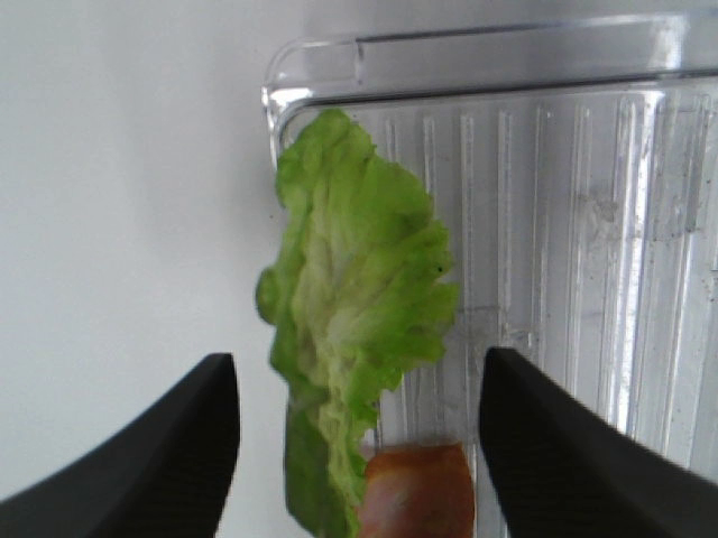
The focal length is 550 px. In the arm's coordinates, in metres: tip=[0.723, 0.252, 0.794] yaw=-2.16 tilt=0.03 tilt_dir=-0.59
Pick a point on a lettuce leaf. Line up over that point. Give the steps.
Lettuce leaf: at (355, 302)
Spot straight below the gripper: (356, 389)
Offset right in the picture ≈ 0.001 m
Offset up in the picture ≈ 0.003 m
Picture right, in the arm's axes = (cos(yaw), sin(yaw)) = (cos(-2.16), sin(-2.16)) = (-0.556, -0.831)
Picture up, in the arm's axes = (-sin(yaw), cos(yaw)) = (0.831, -0.556)
Move = offset right · picture right + offset up · picture up = 0.001 · (-0.556, -0.831) + 0.003 · (0.831, -0.556) = (0.002, -0.002) m
Goal = tip + move = (0.723, 0.252) + (0.002, -0.002) = (0.725, 0.250) m
Length of the move = √(0.002² + (-0.002)²) = 0.003 m
Lined up to begin with (within 0.02 m)? 0.003 < 0.02, so yes
